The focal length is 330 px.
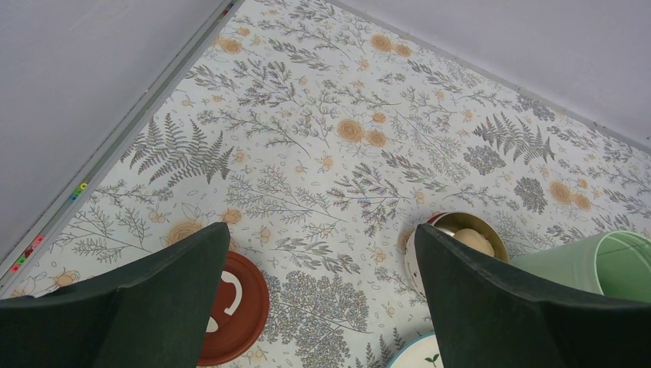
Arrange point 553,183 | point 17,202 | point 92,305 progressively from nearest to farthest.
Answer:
point 92,305
point 17,202
point 553,183

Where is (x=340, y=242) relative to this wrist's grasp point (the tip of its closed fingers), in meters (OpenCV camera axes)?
(0.019, 0.050, 0.262)

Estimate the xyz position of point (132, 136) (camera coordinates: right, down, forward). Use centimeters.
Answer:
(-24.2, -6.4, 40.7)

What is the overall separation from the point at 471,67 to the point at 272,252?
0.498m

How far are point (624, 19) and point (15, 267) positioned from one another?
2.831 feet

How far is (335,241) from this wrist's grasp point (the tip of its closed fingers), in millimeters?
266

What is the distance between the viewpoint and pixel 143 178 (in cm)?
38.8

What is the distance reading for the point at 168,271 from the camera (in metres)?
0.093

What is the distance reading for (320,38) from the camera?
548mm

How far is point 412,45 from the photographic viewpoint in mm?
594

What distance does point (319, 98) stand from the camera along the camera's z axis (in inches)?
19.52

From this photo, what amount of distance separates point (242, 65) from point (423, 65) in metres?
0.310

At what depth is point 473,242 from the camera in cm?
39.5

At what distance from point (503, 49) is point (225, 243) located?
0.636 metres

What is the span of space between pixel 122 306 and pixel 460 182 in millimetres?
487

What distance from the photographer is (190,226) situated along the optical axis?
37.8cm

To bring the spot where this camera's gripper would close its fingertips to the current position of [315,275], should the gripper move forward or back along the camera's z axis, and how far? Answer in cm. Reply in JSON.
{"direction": "forward", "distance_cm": 23.9}

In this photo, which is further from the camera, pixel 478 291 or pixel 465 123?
pixel 465 123

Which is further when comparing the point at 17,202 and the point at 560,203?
the point at 560,203

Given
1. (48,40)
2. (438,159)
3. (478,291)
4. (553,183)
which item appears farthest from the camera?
(553,183)

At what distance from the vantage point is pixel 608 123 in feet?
2.079

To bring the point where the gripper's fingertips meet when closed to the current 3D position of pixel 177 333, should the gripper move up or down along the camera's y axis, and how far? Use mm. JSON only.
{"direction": "down", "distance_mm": 25}

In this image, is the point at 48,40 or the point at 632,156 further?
the point at 632,156

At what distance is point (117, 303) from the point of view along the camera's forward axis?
0.230 ft

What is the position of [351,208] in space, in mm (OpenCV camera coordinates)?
(31, 27, 434)

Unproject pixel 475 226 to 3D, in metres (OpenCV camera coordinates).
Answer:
(0.184, 0.048, 0.408)

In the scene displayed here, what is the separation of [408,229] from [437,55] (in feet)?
1.147
